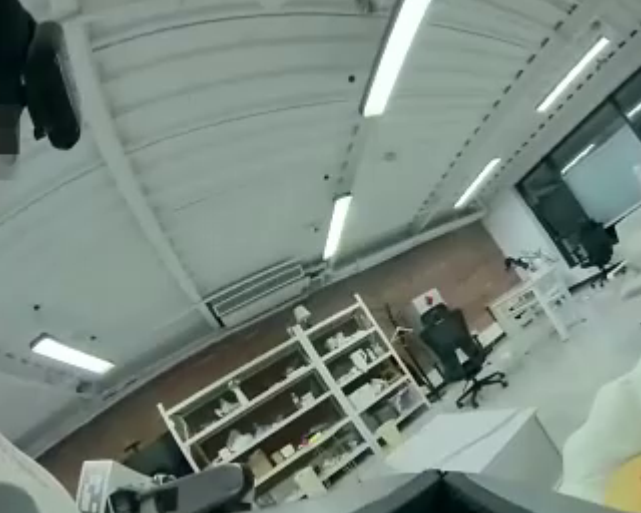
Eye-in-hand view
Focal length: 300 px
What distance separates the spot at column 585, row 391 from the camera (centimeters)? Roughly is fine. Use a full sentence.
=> From the viewpoint of this photo, the spot at column 585, row 391 is 129cm away.
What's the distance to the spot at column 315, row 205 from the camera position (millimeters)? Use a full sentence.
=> Relative to the camera, the spot at column 315, row 205 sits at a depth of 3580mm.
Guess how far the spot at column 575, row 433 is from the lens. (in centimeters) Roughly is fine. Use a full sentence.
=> In this image, the depth of the spot at column 575, row 433 is roughly 66cm.
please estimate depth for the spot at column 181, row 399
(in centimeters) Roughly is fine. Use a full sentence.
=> Measured from the camera, the spot at column 181, row 399 is 400cm away.
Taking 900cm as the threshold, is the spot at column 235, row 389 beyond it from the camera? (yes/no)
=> No
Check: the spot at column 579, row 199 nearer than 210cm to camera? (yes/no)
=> No
